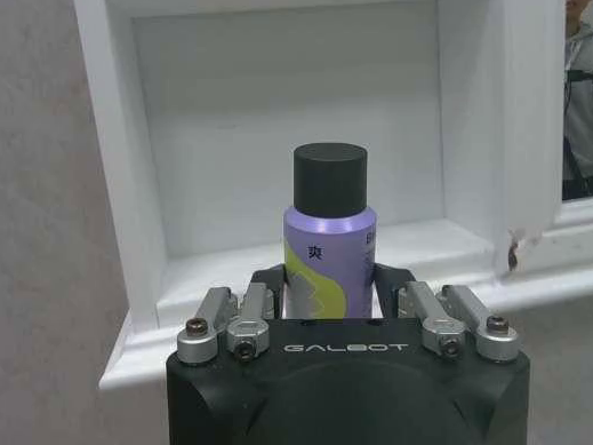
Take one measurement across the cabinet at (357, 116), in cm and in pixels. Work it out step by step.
Real span ≈ 32.0 cm
Edges: (100, 140), (562, 97)
Apparent span = √((562 - 100)² + (140 - 97)²) = 464 px
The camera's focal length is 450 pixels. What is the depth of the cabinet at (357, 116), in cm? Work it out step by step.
Depth = focal length · real span / apparent span = 450 · 32.0 / 464 = 31.0 cm
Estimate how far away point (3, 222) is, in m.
0.376
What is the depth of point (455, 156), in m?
0.406
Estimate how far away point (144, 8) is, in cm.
32.2
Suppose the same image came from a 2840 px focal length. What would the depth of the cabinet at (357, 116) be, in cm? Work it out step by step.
Depth = focal length · real span / apparent span = 2840 · 32.0 / 464 = 195.9 cm
